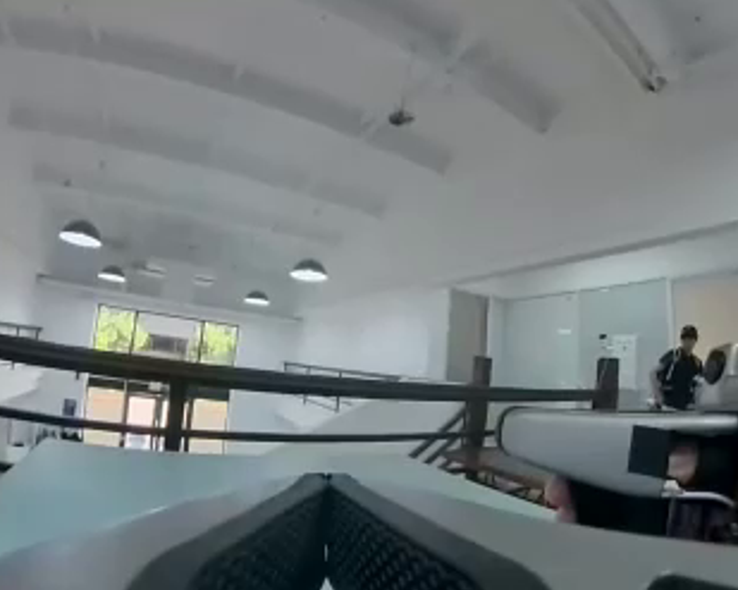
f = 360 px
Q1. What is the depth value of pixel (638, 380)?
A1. approximately 379.8cm

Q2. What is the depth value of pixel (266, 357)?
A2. approximately 631.0cm

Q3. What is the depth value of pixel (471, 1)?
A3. approximately 227.5cm

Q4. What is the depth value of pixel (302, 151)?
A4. approximately 424.6cm

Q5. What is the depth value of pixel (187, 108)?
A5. approximately 342.7cm

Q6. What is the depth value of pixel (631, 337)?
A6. approximately 398.9cm

